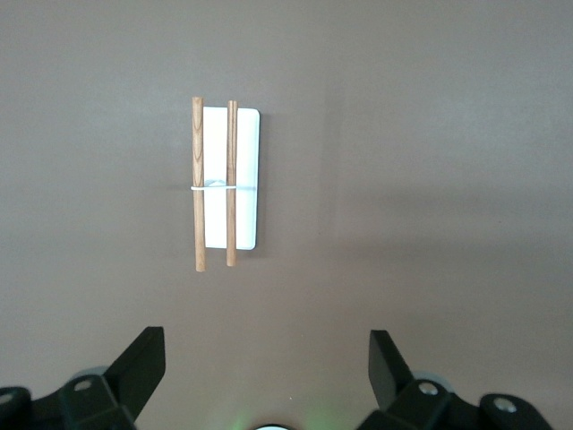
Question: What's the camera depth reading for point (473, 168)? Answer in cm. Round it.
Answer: 58cm

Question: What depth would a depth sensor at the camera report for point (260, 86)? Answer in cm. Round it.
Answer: 57cm

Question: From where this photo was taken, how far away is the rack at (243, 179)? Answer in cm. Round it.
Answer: 59cm

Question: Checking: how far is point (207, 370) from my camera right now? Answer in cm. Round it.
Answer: 67cm

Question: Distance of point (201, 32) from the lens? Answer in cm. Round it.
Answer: 56cm

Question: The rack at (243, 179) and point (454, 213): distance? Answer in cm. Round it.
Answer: 37cm

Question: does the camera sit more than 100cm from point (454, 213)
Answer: No

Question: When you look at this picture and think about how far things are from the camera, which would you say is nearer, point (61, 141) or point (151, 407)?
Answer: Point (61, 141)

